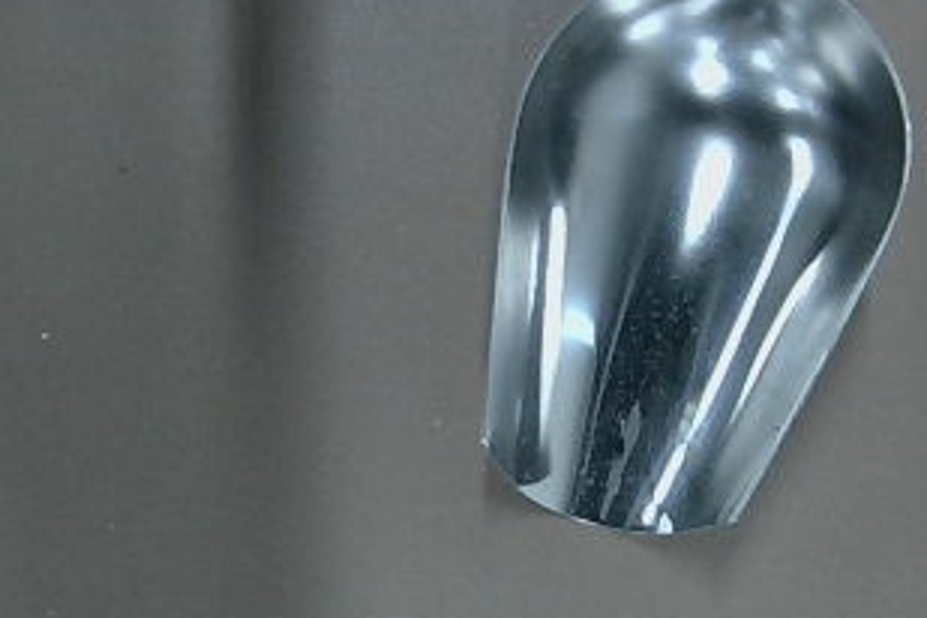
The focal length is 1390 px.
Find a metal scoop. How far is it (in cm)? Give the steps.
Position in the image: (709, 130)
Endpoints: (537, 69), (907, 131)
Size in pixels = sqrt((907 - 537)**2 + (131 - 69)**2) = 375 px
Actual size ~ 9.2 cm
Distance = focal length * actual size / size in pixels = 1390 * 9.2 / 375 = 34.1 cm
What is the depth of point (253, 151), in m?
0.382
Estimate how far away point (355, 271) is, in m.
0.381
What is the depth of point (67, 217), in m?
0.381
